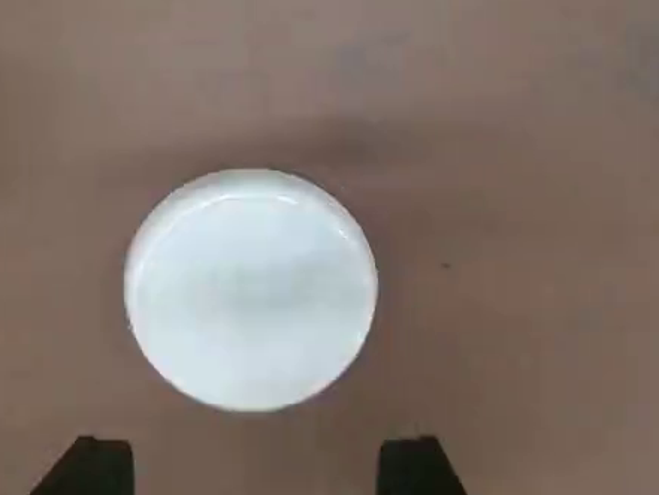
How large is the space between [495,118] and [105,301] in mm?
307

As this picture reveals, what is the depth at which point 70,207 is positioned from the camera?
397 millimetres

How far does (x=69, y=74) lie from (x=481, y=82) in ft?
0.90

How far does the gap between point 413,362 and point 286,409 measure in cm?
10.6

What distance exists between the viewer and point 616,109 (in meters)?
0.41

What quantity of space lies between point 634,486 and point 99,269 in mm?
479

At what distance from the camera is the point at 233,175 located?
377 millimetres

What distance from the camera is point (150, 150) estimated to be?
0.39 m

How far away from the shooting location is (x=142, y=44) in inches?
14.65

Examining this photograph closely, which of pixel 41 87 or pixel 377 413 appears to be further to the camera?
pixel 377 413

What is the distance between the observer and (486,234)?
1.400 feet

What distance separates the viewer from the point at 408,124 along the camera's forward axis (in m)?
0.40

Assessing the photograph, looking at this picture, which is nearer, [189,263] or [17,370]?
[189,263]

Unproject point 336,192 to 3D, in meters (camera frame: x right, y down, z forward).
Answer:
(0.005, -0.039, 0.409)

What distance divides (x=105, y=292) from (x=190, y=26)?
7.72 inches

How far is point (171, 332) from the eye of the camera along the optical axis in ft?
1.25

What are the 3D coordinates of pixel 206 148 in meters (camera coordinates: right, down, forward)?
(-0.084, -0.067, 0.394)

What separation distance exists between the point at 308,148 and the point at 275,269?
0.290 ft

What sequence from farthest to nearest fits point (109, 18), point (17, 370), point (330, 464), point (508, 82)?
1. point (330, 464)
2. point (17, 370)
3. point (508, 82)
4. point (109, 18)

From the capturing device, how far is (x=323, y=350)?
402mm

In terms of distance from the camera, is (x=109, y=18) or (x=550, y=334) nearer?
(x=109, y=18)

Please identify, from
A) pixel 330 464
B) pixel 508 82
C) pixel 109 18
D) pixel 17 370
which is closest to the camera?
pixel 109 18

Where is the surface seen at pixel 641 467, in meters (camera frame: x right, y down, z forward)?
(0.265, 0.187, 0.497)
